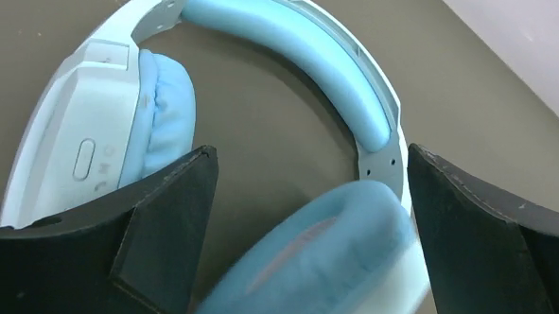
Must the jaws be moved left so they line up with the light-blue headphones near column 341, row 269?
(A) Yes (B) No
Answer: B
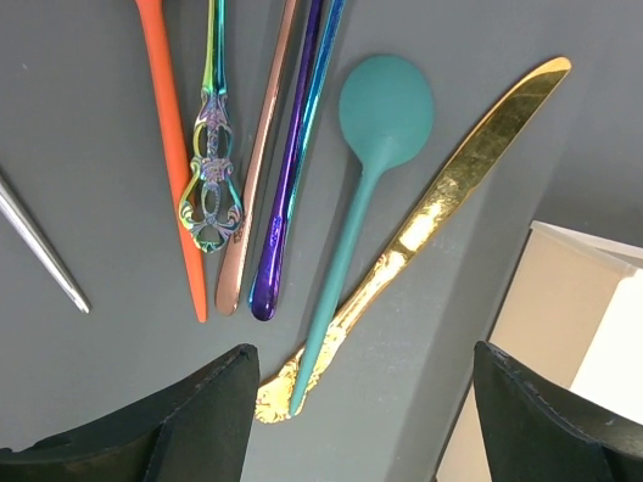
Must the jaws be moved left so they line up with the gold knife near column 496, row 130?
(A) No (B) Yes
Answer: A
